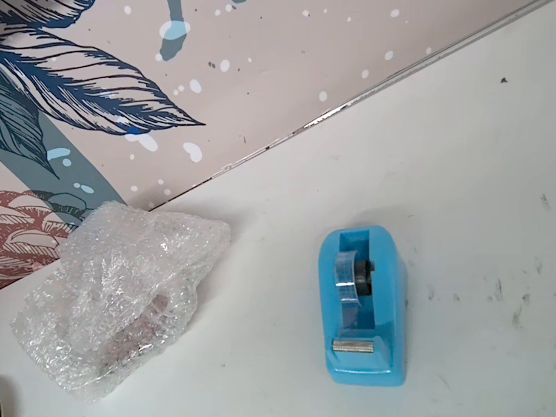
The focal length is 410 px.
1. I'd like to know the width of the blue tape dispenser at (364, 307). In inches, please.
2.2 inches
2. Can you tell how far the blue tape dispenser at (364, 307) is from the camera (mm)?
284 millimetres
